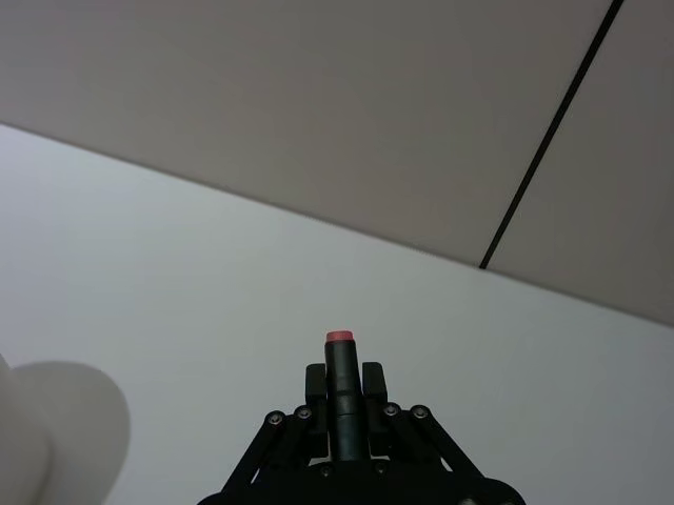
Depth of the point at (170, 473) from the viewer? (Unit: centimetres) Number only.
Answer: 23.6
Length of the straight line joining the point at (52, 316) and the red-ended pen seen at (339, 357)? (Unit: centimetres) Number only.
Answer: 24.0
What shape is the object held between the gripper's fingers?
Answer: Cylindrical
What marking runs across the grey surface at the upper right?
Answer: A straight black line
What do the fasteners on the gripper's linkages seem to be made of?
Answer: Metal
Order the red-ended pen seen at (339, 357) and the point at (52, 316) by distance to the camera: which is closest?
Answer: red-ended pen seen at (339, 357)
